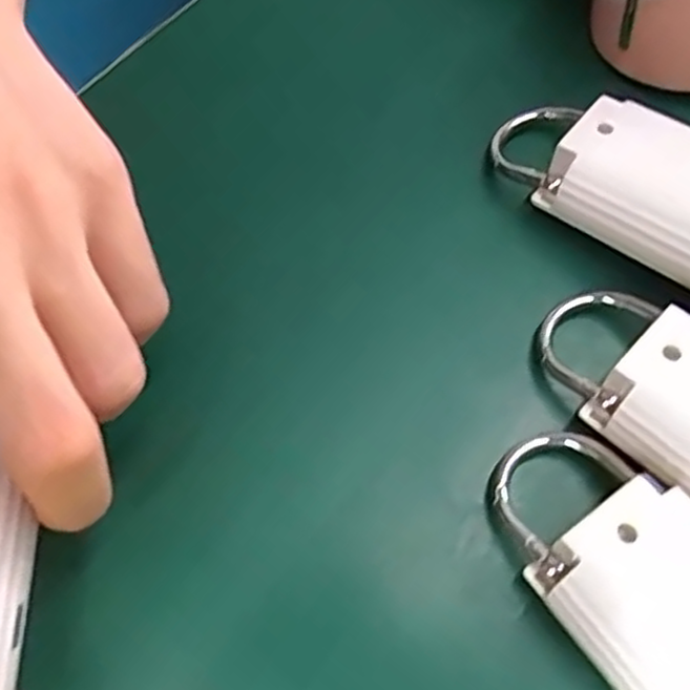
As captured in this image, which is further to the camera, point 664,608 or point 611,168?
point 611,168

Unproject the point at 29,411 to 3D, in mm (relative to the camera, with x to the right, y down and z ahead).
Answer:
(-60, 12, 143)

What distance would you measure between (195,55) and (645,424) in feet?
1.385

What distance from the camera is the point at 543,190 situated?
0.717ft

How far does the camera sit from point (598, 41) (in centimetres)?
24.9

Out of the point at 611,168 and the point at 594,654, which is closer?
the point at 594,654

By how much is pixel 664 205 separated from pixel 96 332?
0.144 metres

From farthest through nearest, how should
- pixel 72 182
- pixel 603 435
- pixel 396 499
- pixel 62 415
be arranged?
pixel 396 499
pixel 603 435
pixel 72 182
pixel 62 415

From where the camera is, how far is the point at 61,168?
0.538 feet

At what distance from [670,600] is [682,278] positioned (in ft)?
0.269

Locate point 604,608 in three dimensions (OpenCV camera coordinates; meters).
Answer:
(0.054, 0.054, 0.167)

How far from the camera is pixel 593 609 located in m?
0.169

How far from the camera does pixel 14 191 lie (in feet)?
0.506

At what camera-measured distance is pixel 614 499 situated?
174mm

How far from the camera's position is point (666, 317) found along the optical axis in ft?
0.625

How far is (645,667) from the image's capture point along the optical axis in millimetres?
164

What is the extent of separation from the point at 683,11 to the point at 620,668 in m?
0.182

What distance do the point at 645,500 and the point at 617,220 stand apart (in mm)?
74

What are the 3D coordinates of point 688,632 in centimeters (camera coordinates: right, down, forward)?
(7.0, 5.8, 16.6)

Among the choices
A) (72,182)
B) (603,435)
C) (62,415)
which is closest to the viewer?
(62,415)

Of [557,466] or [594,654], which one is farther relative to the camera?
[557,466]

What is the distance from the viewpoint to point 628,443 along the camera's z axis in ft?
0.628

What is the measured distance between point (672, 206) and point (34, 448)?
162mm
